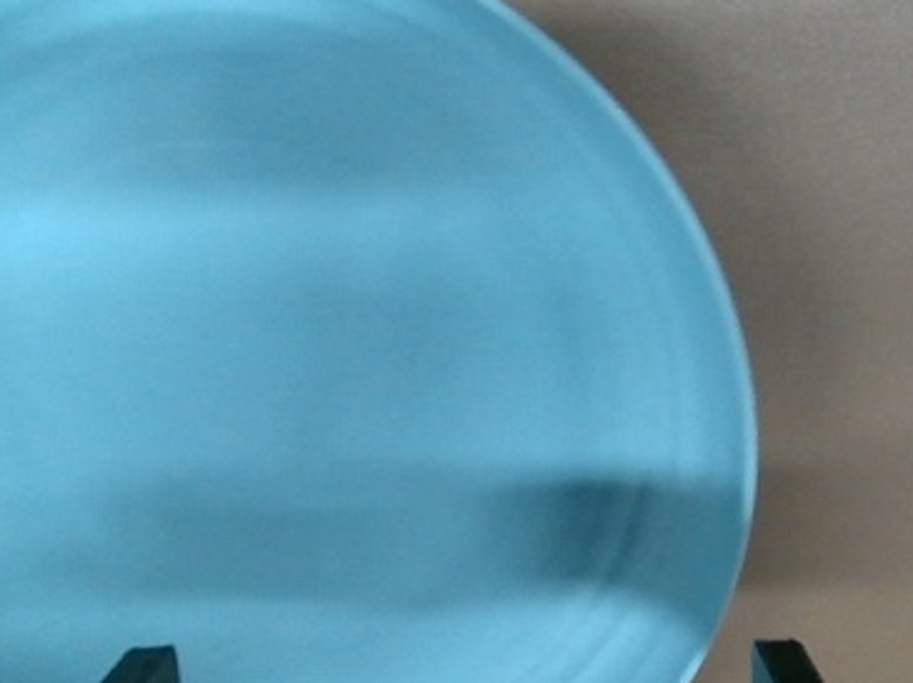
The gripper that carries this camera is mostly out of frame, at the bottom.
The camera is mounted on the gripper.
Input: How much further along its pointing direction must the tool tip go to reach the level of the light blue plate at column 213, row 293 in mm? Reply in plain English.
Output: Only counting the approach direction, the light blue plate is forward of the fingertip plane by 37 mm.
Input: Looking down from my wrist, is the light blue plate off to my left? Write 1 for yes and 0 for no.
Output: 1
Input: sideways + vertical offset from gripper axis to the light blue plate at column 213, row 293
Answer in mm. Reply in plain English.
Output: The in-plane displacement from the gripper axis to the light blue plate at column 213, row 293 amounts to 53 mm to the left and 58 mm up.
